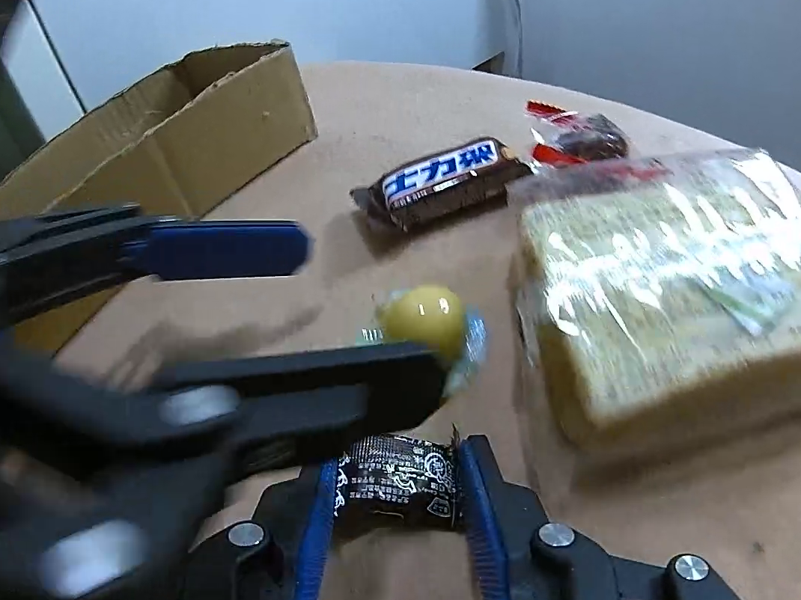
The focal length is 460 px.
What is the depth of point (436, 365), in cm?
8.6
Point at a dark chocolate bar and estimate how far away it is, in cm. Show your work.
Pixel: (430, 188)
Endpoints: (365, 213), (516, 158)
Size in pixels = sqrt((516 - 365)^2 + (213 - 158)^2) = 161 px
Real size ≈ 6.8 cm
Distance from the camera = focal length * real size / size in pixels = 460 * 6.8 / 161 = 19.4 cm
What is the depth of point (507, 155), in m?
0.179
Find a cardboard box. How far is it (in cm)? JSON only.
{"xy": [186, 137], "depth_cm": 19.9}
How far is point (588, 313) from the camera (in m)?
0.103
